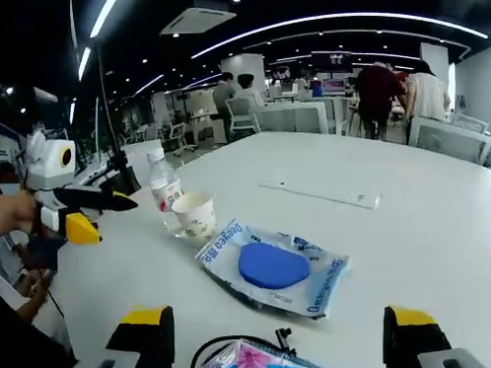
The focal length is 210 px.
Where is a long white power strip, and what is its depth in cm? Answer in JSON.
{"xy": [356, 198], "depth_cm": 45.1}
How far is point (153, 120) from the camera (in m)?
4.390
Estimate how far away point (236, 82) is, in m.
3.307
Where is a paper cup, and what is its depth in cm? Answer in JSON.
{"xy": [193, 210], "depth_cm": 31.8}
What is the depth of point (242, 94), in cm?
296.1
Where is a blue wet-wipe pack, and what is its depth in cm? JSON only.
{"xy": [299, 289], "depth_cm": 26.1}
